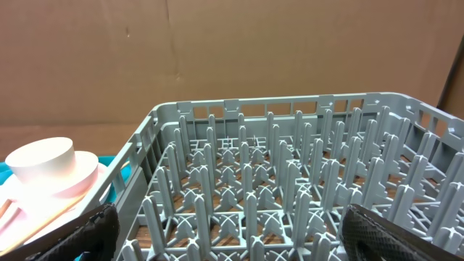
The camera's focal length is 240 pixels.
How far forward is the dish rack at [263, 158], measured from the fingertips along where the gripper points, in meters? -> 0.296m
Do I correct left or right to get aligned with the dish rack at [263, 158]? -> right
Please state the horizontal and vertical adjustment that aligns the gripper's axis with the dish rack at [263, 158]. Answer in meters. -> 0.059m right, then 0.154m down
